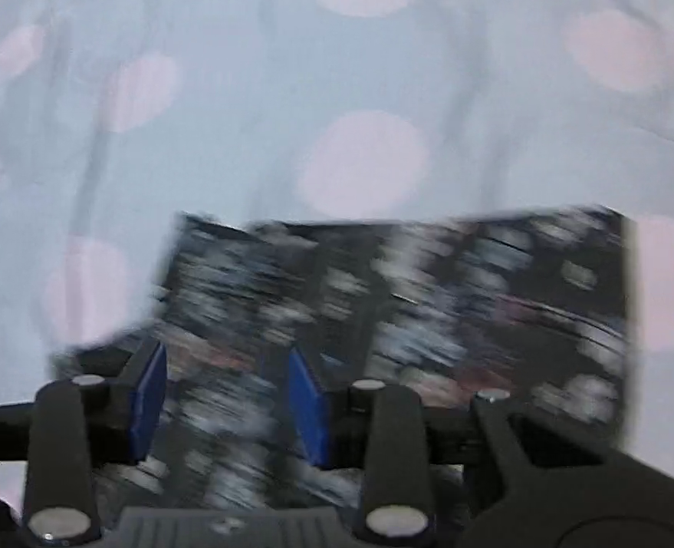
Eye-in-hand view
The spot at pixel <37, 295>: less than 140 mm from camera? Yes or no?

no

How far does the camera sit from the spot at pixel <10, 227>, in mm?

about 355 mm

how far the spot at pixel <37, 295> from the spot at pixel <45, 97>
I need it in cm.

about 17.5 cm

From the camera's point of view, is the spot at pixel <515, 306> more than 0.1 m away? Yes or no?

yes

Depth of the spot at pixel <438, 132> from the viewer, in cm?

about 30.9 cm

